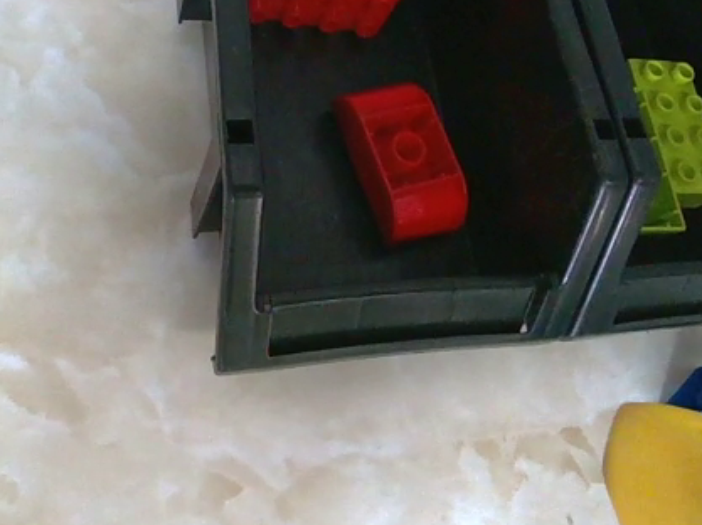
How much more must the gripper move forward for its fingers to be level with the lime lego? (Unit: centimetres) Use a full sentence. Measured along the approach axis, the fingertips are short of the lime lego by 19.3 cm.
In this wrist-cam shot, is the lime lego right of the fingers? yes
